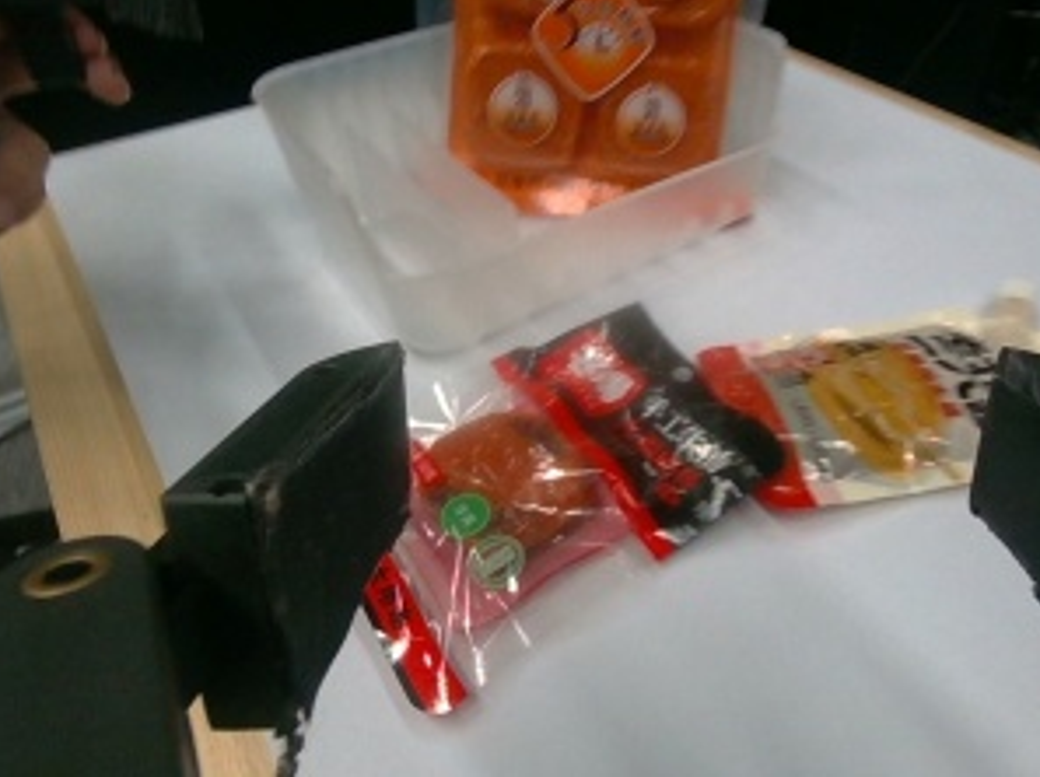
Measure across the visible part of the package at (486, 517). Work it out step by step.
Actual size ~ 9.1 cm
Edge pixels: (379, 636), (562, 434)
Size in pixels = sqrt((562 - 379)**2 + (636 - 434)**2) = 273 px
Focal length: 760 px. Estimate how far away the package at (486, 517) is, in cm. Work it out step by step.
Depth = focal length * actual size / size in pixels = 760 * 9.1 / 273 = 25.3 cm
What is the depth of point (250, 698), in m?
0.07
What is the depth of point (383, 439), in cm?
8.3
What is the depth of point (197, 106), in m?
1.10
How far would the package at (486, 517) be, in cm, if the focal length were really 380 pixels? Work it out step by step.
Depth = focal length * actual size / size in pixels = 380 * 9.1 / 273 = 12.7 cm
